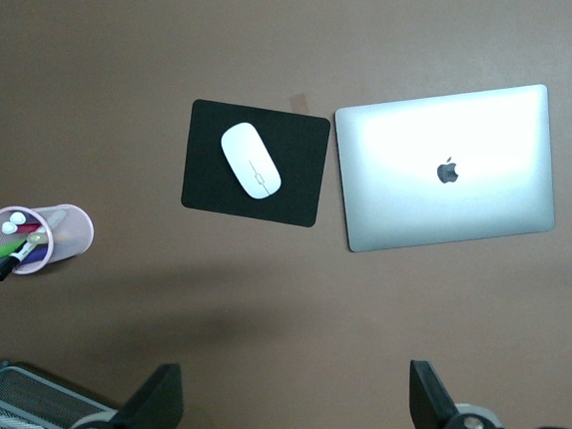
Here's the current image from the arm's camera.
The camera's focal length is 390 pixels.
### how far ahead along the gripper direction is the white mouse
396 mm.

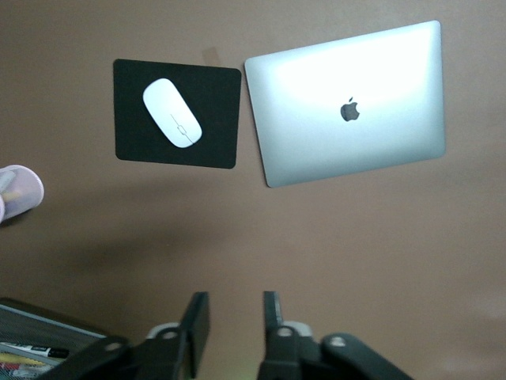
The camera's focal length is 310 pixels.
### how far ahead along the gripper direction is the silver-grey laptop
343 mm.

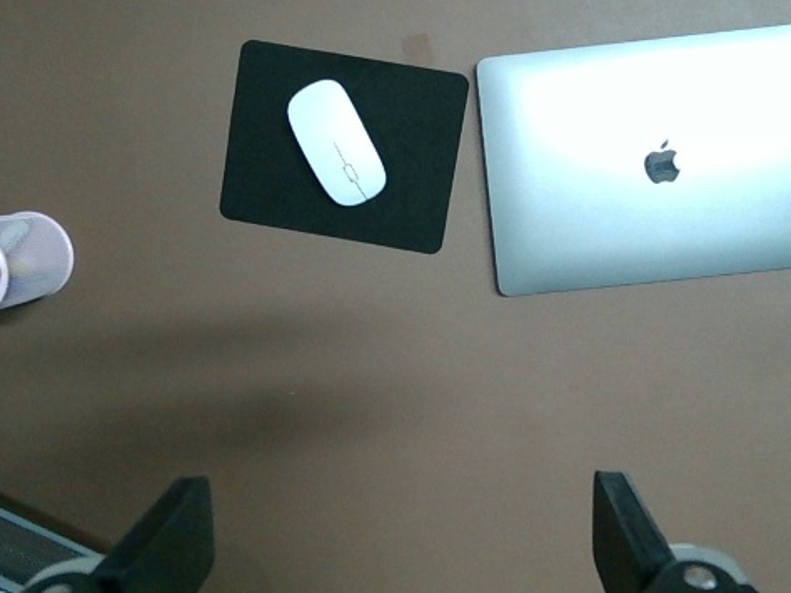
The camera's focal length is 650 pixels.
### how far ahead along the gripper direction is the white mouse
402 mm.

